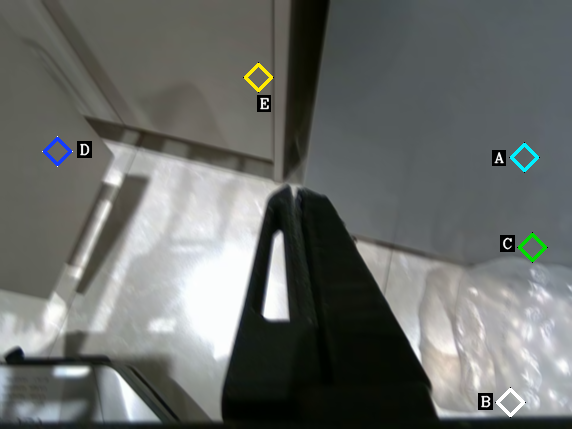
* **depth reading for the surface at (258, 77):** 0.55 m
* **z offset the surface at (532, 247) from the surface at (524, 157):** 0.18 m
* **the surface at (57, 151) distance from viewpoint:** 0.64 m
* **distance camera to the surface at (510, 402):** 0.63 m
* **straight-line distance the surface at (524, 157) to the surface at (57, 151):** 0.69 m
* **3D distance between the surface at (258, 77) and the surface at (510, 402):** 0.65 m
